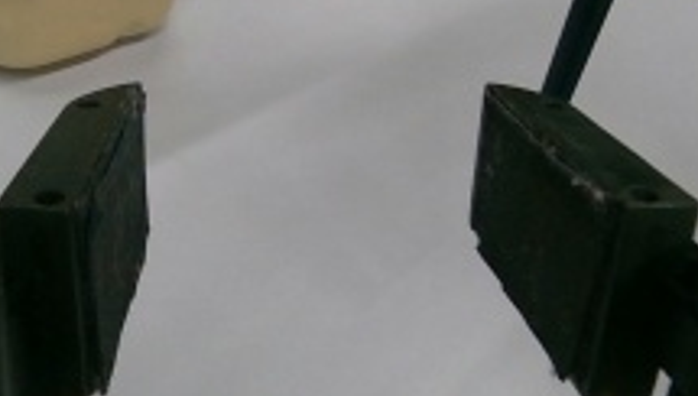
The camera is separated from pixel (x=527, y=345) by 9.3 inches.
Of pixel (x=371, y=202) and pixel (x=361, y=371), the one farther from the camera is pixel (x=371, y=202).
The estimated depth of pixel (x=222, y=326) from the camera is 7.9 inches.
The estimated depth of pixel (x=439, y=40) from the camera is 12.9 inches.
